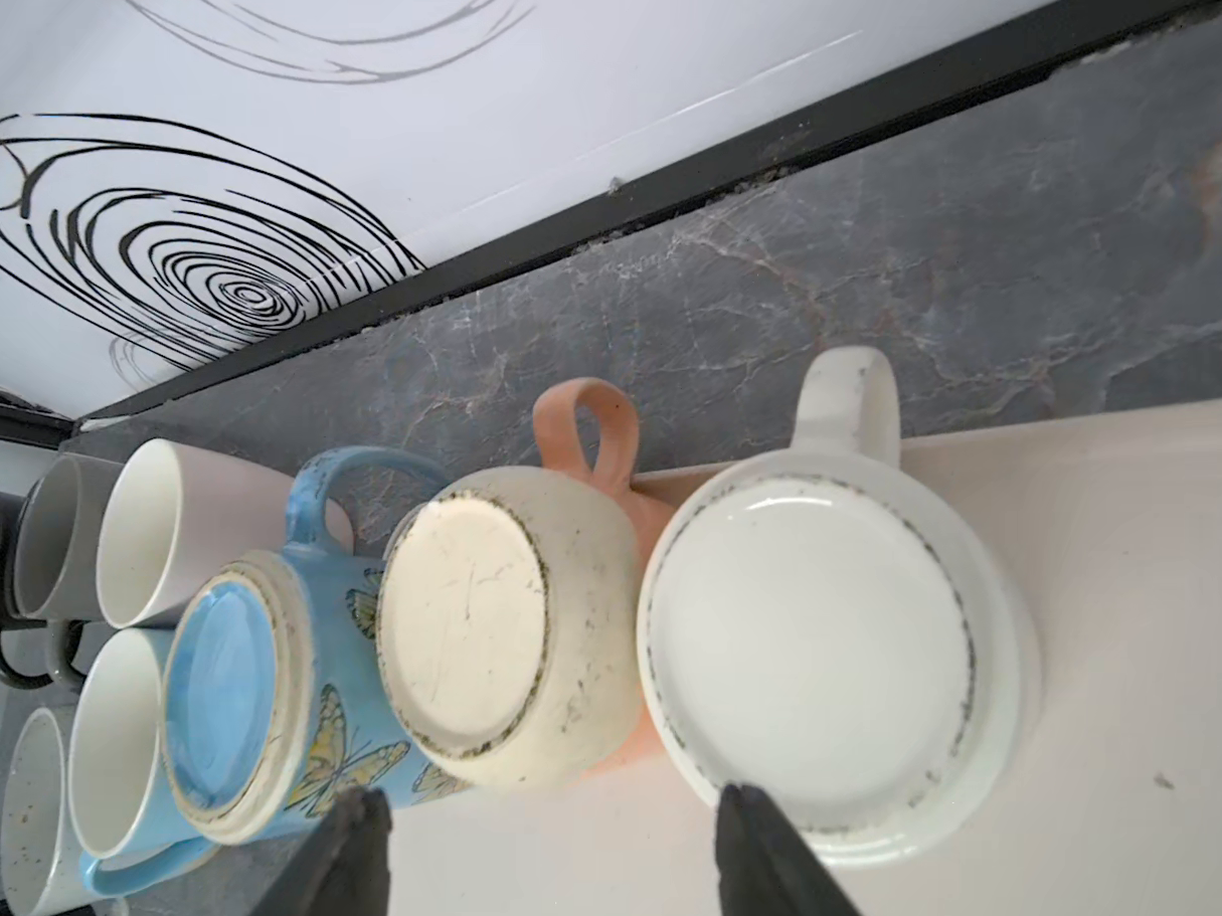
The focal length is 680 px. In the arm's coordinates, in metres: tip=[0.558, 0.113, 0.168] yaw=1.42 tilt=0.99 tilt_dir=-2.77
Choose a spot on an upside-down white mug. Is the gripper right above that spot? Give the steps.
Upside-down white mug: pixel (811, 631)
Where the gripper would land: (735, 773)
Gap right in the image ≈ 0.019 m
Gap up in the image ≈ 0.026 m
Image right, in the arm's axes = (cos(yaw), sin(yaw)) = (cos(1.42), sin(1.42)) = (0.150, 0.989)
Image up, in the arm's axes = (-sin(yaw), cos(yaw)) = (-0.989, 0.150)
Move = gap right × image right + gap up × image up = 0.019 × (0.150, 0.989) + 0.026 × (-0.989, 0.150) = (-0.023, 0.023) m
Goal = tip + move = (0.558, 0.113) + (-0.023, 0.023) = (0.535, 0.136) m
Distance to move = √((-0.023)² + 0.023²) = 0.033 m
Lined up (within 0.02 m)? 0.033 ≥ 0.02, so no
